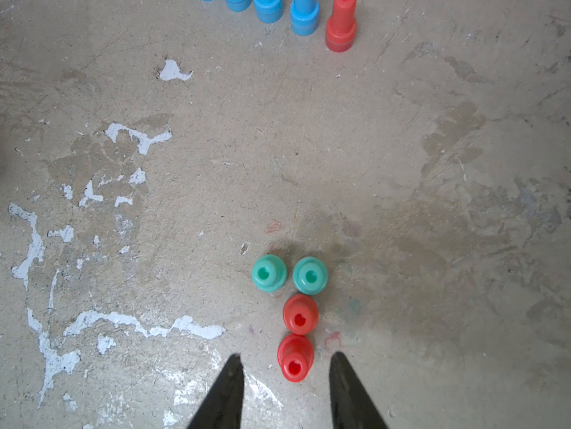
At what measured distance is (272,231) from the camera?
214 millimetres

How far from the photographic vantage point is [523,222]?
0.673 ft

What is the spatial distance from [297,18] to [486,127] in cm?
18.3

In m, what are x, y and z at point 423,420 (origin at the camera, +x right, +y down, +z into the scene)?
(0.097, 0.135, 0.184)

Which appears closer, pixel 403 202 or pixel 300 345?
pixel 300 345

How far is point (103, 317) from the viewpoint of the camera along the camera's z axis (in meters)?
0.209

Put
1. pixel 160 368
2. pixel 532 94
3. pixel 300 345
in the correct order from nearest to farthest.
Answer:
pixel 300 345 < pixel 160 368 < pixel 532 94

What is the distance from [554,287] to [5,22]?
540 millimetres

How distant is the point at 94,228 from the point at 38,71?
16.2cm

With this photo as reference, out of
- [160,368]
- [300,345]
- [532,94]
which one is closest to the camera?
[300,345]

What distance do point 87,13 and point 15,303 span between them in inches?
10.28

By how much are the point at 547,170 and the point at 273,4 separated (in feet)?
0.861

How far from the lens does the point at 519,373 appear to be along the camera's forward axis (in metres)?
0.186

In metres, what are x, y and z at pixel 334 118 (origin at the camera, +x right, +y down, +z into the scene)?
(0.042, -0.078, 0.230)

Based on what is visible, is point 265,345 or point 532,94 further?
point 532,94

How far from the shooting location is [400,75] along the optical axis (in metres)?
0.234

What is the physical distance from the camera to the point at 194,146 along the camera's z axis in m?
0.231

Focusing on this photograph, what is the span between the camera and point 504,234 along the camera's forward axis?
0.204 meters

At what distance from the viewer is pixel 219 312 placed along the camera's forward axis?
0.204 metres

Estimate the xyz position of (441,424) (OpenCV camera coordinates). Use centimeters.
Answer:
(10.9, 13.7, 18.3)

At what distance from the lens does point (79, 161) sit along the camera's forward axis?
23.5cm

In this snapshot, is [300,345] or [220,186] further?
[220,186]

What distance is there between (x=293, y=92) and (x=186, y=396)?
9.66 inches
